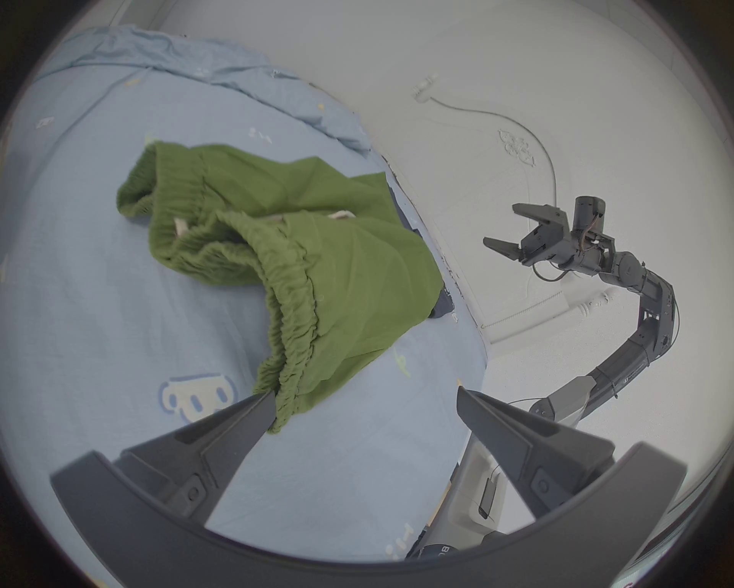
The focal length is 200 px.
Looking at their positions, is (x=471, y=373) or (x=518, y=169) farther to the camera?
(x=518, y=169)

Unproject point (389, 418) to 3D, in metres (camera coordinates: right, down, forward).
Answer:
(0.027, 0.150, 0.217)

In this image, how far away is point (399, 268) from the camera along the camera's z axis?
11.14 inches

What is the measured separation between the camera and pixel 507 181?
645 millimetres

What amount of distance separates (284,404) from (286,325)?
5.7cm

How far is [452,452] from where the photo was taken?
0.27 meters

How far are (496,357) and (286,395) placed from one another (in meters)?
0.81

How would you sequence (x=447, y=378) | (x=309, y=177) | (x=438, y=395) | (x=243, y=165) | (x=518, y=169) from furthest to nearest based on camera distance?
(x=518, y=169)
(x=447, y=378)
(x=438, y=395)
(x=309, y=177)
(x=243, y=165)

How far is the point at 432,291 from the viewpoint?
40.2cm

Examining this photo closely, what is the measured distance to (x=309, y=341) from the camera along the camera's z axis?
0.11 meters

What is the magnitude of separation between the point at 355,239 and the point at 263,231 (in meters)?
0.09

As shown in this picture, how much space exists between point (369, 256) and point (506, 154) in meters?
0.92

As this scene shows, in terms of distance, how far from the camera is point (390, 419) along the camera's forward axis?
0.22 meters

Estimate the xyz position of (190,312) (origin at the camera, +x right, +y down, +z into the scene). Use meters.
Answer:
(-0.136, 0.013, 0.121)

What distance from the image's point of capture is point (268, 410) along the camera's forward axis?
80 mm

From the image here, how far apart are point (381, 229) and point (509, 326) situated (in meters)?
0.72

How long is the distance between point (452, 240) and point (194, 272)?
896 millimetres

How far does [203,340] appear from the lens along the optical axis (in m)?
0.12

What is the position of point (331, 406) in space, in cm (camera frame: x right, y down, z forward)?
(-3.4, 10.7, 17.3)

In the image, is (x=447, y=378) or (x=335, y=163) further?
(x=335, y=163)

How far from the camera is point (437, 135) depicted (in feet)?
2.62

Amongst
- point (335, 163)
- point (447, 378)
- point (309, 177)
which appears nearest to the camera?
point (309, 177)

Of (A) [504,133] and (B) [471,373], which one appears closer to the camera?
(B) [471,373]
